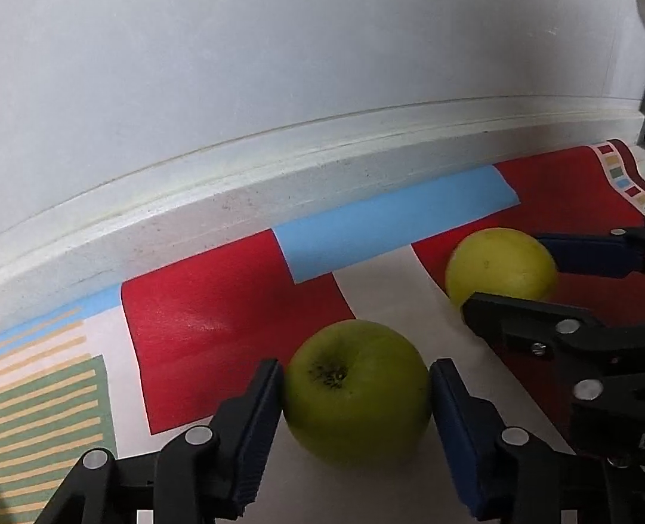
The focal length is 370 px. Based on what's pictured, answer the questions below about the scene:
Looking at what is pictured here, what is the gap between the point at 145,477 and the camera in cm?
6.8

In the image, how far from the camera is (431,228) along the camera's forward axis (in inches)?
7.90

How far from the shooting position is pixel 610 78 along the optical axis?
0.260 m

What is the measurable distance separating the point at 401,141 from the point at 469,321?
0.120 metres

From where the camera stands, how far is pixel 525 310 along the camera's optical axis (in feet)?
0.356

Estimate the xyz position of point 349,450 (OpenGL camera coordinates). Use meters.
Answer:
(0.007, -0.054, -0.095)

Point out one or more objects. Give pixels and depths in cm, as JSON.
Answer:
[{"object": "green apple", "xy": [358, 400], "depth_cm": 9.6}, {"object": "patchwork mat", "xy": [218, 298], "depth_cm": 16.9}]

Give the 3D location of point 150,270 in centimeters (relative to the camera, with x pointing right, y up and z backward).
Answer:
(-9.2, -0.4, -18.1)

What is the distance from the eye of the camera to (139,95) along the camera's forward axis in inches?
5.67

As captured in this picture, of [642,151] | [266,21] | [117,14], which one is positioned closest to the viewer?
[117,14]

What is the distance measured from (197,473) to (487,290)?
0.117 metres

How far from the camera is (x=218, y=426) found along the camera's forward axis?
8.4 centimetres

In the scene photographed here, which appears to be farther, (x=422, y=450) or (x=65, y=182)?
(x=65, y=182)

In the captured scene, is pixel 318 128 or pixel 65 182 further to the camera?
pixel 318 128

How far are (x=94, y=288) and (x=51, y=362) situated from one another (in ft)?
0.155

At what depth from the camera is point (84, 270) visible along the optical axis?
0.166 m

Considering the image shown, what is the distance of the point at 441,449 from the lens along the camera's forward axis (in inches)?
4.74

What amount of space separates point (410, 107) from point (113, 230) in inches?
7.24
